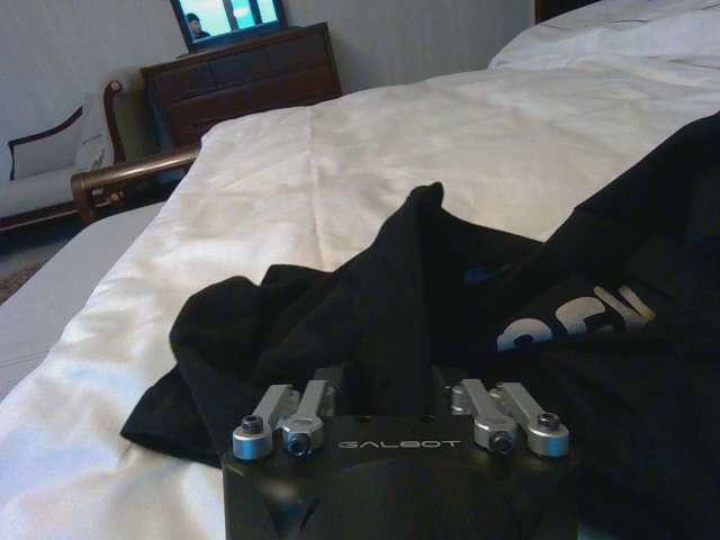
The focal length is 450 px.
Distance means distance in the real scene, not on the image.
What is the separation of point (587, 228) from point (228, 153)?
91.5cm

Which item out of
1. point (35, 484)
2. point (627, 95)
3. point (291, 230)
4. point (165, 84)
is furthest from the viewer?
point (165, 84)

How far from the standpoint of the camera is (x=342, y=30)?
308.5cm

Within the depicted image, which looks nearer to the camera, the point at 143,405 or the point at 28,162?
the point at 143,405

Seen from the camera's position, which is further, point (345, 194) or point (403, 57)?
point (403, 57)

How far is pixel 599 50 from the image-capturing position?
105.7 cm

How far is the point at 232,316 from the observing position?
0.956 feet

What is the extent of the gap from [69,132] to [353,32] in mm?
2080

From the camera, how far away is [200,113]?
2754 millimetres

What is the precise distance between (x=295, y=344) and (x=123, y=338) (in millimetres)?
213

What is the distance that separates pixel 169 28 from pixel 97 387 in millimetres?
3300

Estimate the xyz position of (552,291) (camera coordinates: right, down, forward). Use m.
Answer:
(0.115, 0.010, 0.264)

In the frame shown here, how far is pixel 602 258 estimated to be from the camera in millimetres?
275

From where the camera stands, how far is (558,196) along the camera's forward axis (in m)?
0.472

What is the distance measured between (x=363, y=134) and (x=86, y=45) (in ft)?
9.794

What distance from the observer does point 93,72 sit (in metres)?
2.967

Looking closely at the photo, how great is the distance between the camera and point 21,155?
3044mm

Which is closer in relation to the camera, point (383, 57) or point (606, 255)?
point (606, 255)

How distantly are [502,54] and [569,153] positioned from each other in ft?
3.791

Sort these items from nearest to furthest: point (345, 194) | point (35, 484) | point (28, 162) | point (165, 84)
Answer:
point (35, 484) < point (345, 194) < point (165, 84) < point (28, 162)

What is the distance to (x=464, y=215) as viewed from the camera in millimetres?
478

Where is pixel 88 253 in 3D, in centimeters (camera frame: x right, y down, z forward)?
(-72.7, -5.7, 117.5)

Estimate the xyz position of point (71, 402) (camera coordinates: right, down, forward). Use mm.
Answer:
(-207, 91, 314)
